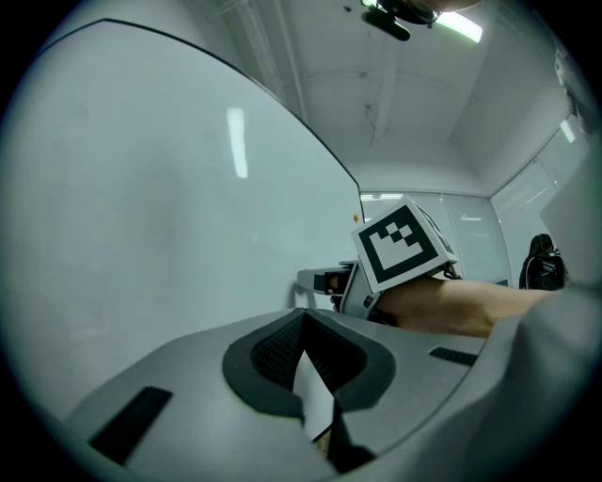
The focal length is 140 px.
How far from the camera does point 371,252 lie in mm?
114

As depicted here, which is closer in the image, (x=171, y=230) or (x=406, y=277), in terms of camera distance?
(x=406, y=277)

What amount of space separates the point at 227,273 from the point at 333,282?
0.125m

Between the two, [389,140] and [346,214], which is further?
[389,140]

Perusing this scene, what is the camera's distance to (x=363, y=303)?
0.110 metres

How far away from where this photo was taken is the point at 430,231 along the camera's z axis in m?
0.085

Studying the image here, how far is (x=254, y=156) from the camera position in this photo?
21.7 cm

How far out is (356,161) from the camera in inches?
75.54

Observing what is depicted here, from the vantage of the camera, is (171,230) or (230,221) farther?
(230,221)

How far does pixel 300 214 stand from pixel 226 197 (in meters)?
0.145

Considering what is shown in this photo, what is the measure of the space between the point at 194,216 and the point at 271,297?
0.144 metres

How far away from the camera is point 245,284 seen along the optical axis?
16.6 cm

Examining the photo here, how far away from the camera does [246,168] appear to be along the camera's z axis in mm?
201

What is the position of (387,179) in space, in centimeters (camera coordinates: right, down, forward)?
(118.6, -85.2, 174.2)

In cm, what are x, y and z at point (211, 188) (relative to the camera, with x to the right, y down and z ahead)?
(-11.5, -6.4, 15.5)

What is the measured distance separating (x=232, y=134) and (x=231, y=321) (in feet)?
0.906

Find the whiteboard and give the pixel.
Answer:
[142, 236]

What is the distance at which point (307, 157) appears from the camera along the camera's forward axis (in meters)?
0.347
